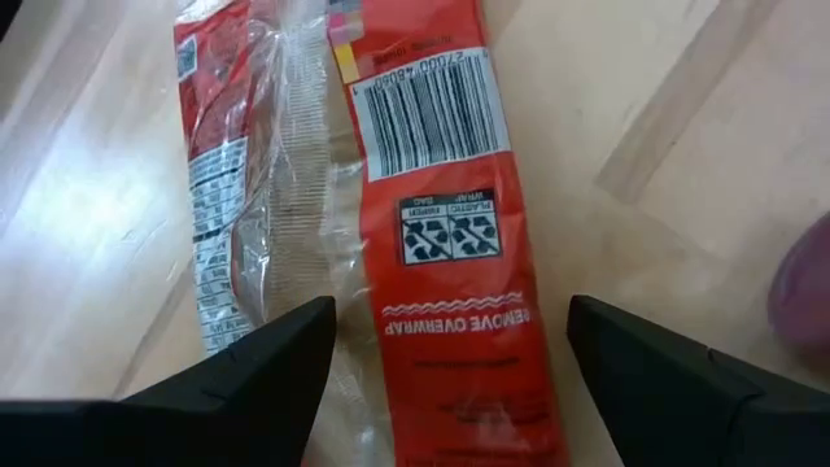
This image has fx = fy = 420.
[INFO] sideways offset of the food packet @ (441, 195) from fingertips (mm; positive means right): -5
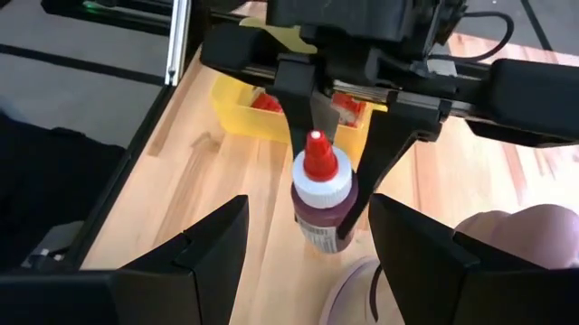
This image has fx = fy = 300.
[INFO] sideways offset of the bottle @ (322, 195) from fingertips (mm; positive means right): 4
